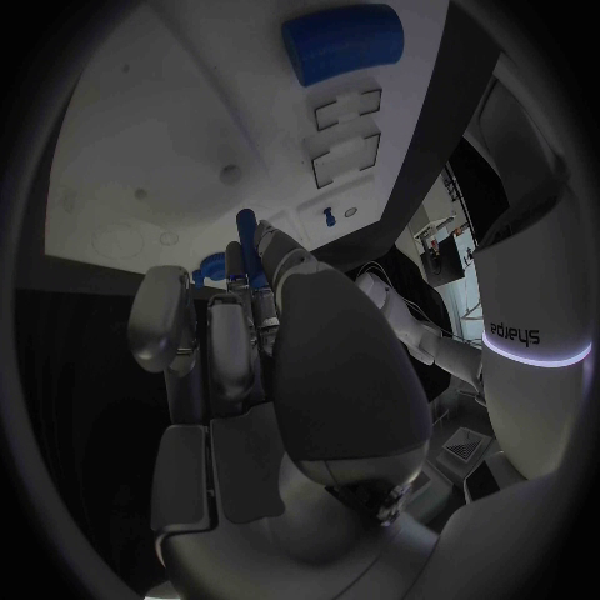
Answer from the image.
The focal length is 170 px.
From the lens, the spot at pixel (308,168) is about 16 centimeters away.
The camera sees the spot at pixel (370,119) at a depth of 10 centimeters.
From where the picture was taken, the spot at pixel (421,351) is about 48 centimeters away.
